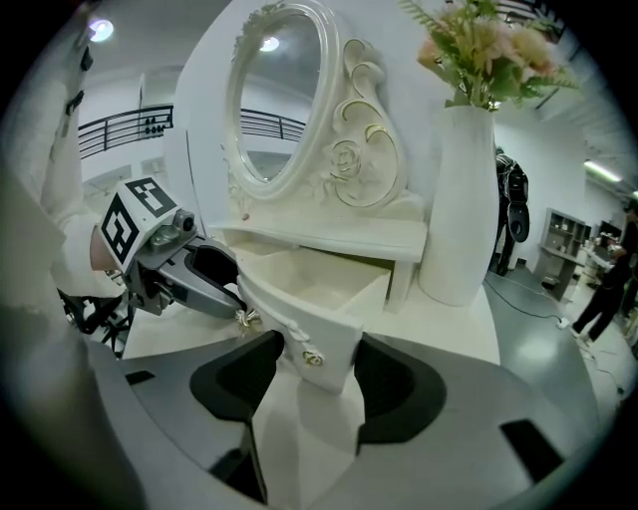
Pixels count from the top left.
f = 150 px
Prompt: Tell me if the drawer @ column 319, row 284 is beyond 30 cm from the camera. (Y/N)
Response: N.

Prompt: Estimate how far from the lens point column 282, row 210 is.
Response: 38.5 cm from the camera.

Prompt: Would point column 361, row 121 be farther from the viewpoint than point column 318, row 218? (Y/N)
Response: N.

